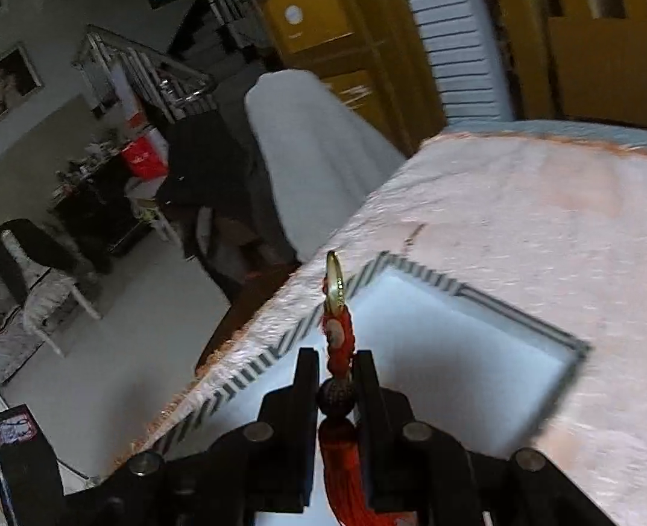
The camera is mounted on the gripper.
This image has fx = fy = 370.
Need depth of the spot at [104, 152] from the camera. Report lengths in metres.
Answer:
3.162 m
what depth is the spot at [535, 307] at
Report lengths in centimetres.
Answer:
28.8 cm
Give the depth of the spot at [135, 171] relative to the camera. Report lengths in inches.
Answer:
103.9 in
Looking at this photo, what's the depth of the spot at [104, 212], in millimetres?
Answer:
2977 mm
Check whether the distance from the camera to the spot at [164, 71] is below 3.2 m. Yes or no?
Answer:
Yes
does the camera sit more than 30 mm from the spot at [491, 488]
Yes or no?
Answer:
Yes
